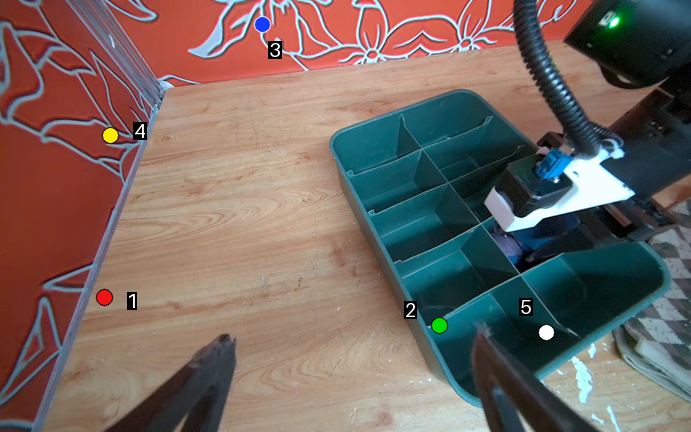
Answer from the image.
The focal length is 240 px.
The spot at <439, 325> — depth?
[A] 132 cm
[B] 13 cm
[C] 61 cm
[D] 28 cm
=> D
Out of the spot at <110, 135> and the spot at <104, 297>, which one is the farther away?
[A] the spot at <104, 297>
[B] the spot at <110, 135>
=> B
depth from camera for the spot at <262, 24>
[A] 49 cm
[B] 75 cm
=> A
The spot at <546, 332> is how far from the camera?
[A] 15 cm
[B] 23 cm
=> B
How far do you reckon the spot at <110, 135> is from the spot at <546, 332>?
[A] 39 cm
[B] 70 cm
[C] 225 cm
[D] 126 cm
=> B
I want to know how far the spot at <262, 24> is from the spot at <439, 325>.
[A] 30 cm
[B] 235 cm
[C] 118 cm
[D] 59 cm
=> D
